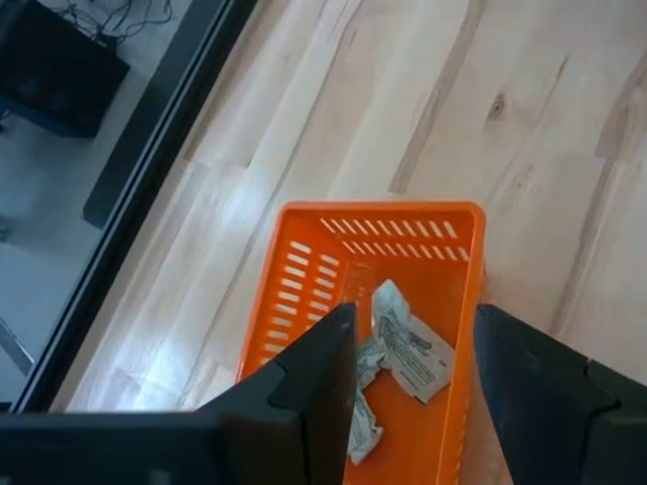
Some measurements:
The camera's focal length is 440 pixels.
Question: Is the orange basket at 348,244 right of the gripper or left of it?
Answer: left

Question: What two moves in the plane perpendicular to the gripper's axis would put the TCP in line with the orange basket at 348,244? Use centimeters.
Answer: 2.7 to the left / 2.9 down

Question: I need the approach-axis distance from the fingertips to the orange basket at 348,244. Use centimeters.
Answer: 13.9

